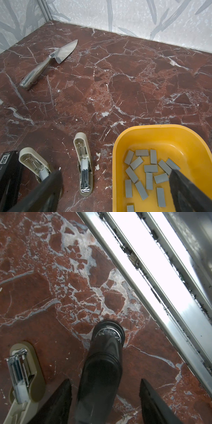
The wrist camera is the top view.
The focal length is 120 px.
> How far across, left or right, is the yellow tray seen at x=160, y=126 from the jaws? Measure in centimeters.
right: 9.1 cm
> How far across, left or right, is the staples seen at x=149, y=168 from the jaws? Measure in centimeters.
right: 7.3 cm
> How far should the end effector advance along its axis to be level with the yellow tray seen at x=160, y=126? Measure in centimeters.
12.6 cm
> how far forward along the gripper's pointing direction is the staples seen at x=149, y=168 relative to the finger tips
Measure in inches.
4.0 in
